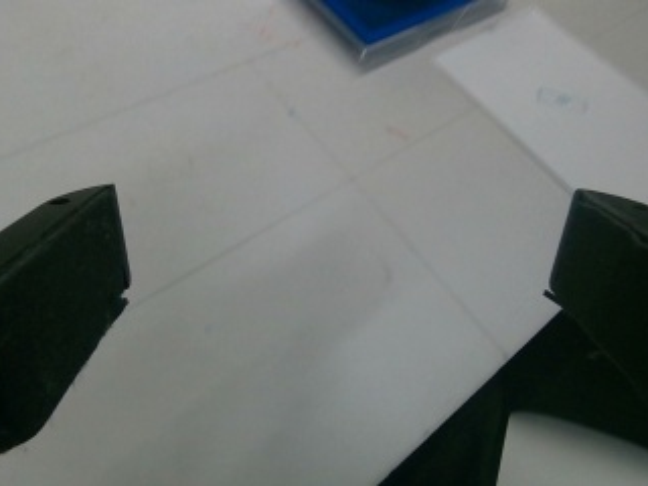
the spot at pixel (458, 420) distance from lens (inches):
7
viewer distance to the sheet at pixel (580, 112) (inches):
11
camera range to the spot at pixel (517, 47) (inches):
11
the spot at pixel (642, 39) depth estimate (inches):
12
